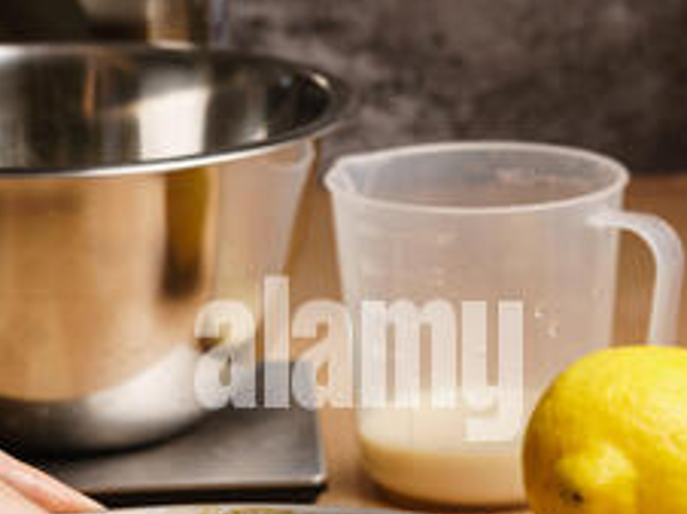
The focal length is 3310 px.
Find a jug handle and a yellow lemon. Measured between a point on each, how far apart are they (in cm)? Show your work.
Jug handle: pixel (661, 269), depth ≈ 109.3 cm
Yellow lemon: pixel (652, 460), depth ≈ 101.3 cm
Difference across the image ≈ 6.2 cm
Depth difference = 109.3 - 101.3 = 8.0 cm
Distance = √(difference across the image² + depth difference²) = √(6.2² + 8.0²) = 10.1 cm
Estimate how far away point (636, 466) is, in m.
1.014
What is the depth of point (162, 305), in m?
1.098
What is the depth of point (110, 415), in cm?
111.2
